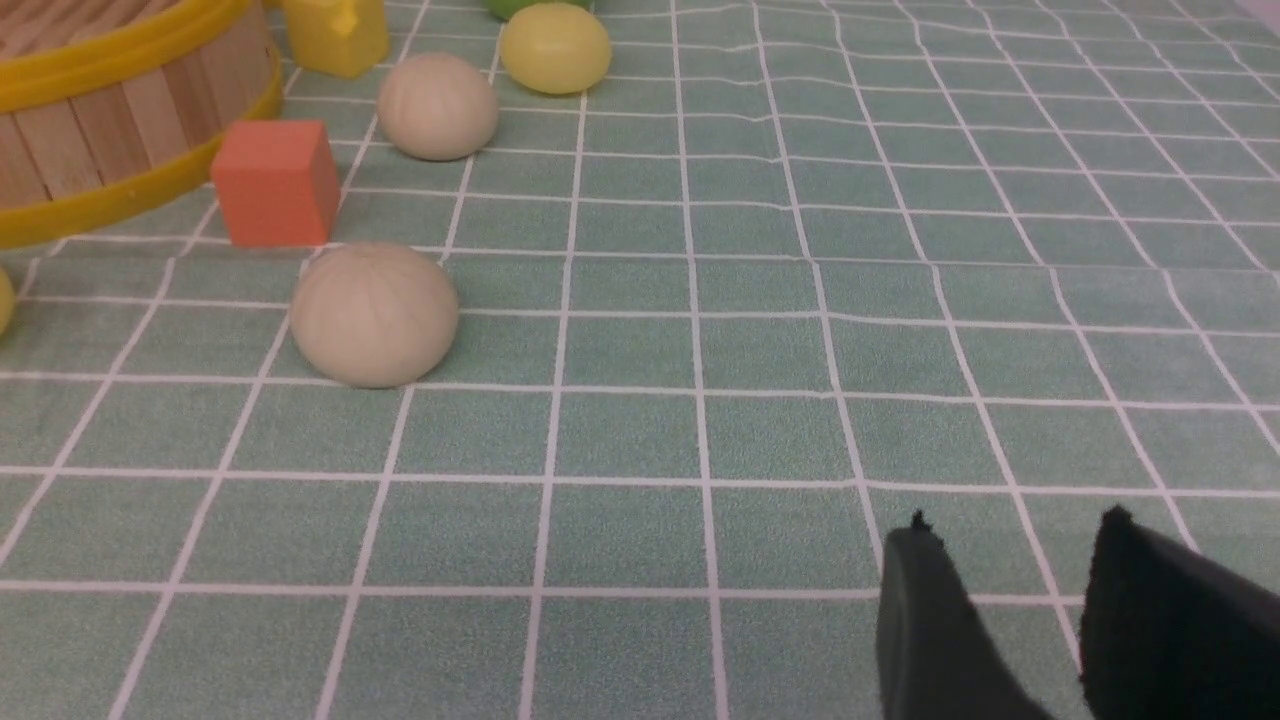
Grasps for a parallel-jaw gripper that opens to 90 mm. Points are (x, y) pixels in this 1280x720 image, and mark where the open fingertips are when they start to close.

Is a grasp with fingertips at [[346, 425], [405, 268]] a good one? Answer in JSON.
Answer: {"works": true}

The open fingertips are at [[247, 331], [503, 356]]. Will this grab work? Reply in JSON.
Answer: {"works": true}

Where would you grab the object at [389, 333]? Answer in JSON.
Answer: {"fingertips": [[238, 343], [513, 336]]}

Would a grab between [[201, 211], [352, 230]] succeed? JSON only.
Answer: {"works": true}

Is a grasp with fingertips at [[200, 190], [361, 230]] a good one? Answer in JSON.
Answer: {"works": true}

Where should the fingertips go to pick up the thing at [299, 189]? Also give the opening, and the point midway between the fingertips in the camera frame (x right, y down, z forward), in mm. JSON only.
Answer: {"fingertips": [[211, 203], [360, 205]], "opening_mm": 56, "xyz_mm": [-145, -67, 354]}

